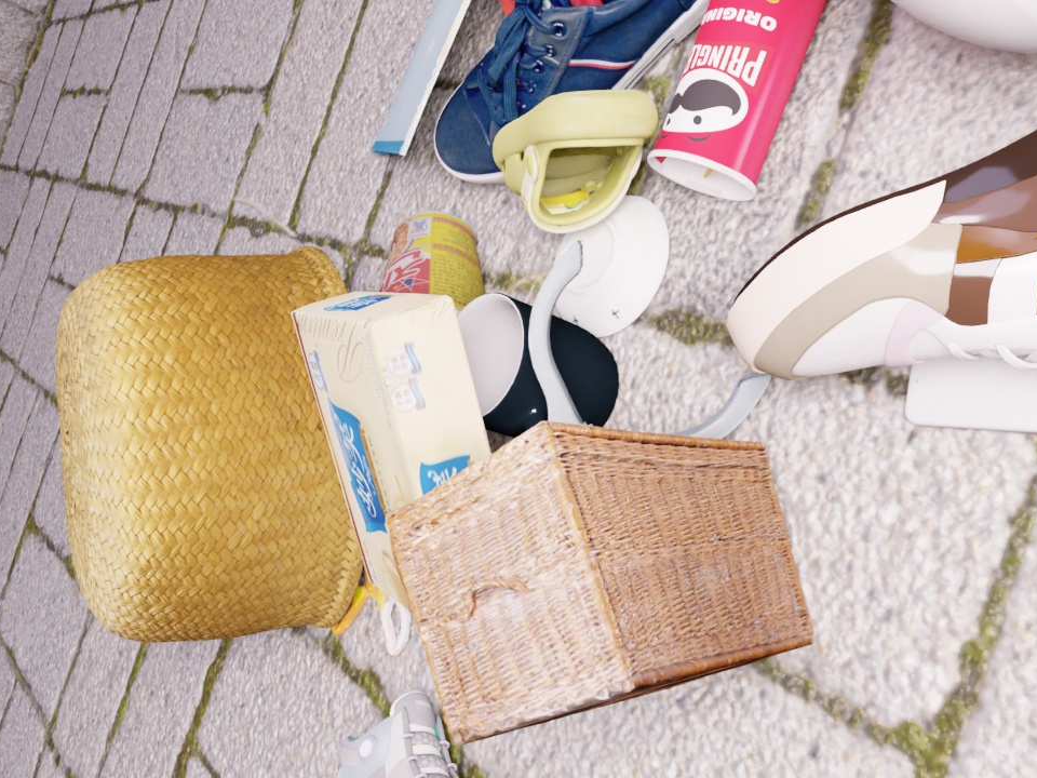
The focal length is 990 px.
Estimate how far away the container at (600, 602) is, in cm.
49.1
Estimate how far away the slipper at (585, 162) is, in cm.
65.3
